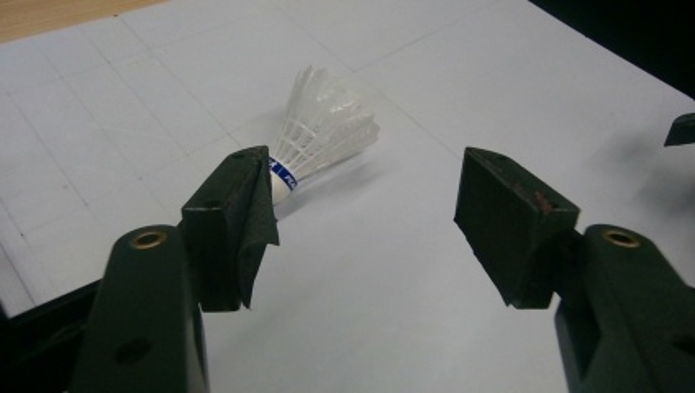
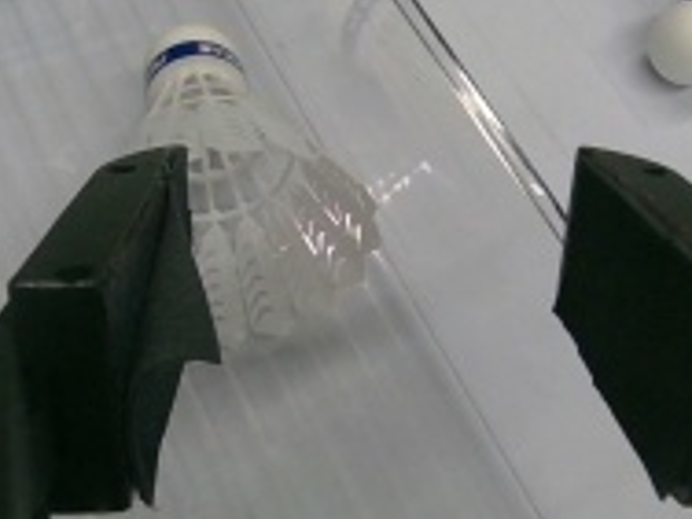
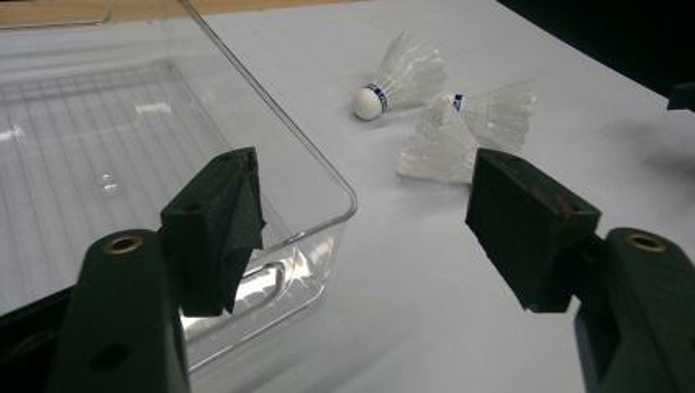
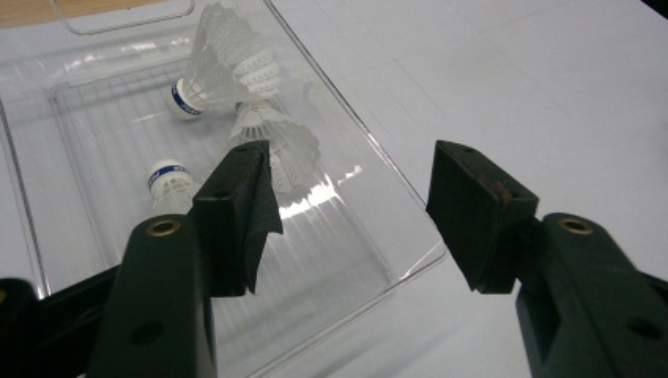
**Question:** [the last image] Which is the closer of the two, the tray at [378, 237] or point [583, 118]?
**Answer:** the tray at [378, 237]

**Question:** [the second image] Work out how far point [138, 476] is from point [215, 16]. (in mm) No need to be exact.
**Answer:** 182 mm

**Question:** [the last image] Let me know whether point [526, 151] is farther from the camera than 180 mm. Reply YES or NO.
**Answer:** YES

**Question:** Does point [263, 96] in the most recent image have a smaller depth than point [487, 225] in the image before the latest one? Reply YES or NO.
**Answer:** NO

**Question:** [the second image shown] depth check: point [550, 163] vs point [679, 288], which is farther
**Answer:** point [550, 163]

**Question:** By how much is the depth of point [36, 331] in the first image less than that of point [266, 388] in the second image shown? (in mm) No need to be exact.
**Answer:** 131 mm

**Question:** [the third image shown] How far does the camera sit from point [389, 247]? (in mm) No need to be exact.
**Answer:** 222 mm

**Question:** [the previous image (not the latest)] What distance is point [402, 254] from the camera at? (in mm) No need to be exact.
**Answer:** 220 mm

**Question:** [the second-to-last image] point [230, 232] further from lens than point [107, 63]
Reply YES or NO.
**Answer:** NO

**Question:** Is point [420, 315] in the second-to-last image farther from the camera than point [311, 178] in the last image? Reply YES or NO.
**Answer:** NO

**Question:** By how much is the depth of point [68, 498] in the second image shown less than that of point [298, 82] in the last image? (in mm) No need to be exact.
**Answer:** 214 mm

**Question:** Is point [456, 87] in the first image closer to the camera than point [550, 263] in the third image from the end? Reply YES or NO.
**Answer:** NO

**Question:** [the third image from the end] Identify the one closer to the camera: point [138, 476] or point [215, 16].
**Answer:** point [138, 476]

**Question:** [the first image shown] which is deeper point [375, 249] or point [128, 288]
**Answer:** point [375, 249]

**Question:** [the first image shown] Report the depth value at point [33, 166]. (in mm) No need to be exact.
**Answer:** 199 mm

